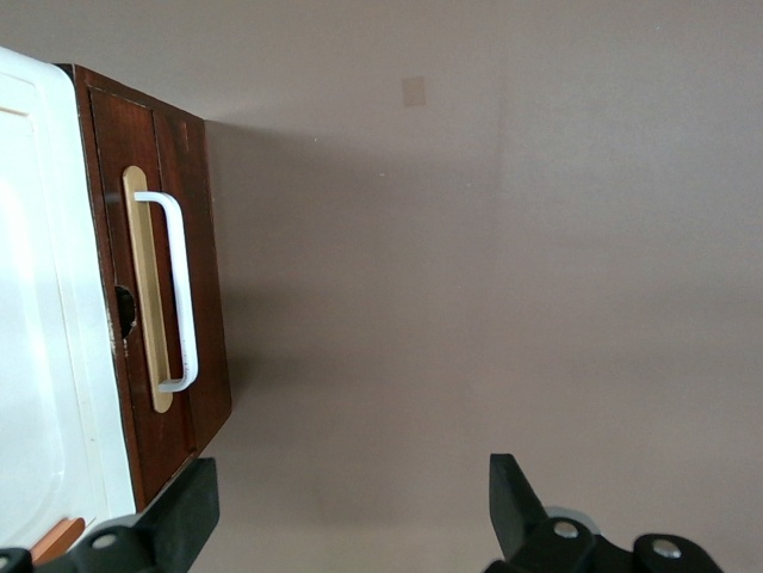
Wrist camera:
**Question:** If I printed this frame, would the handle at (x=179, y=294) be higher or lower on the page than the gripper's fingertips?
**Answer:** higher

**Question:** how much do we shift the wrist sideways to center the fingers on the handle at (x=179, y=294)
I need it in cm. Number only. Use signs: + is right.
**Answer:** -15.8

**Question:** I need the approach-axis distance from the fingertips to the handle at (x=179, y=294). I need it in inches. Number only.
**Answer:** 9.0

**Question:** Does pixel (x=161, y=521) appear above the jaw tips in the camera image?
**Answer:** no

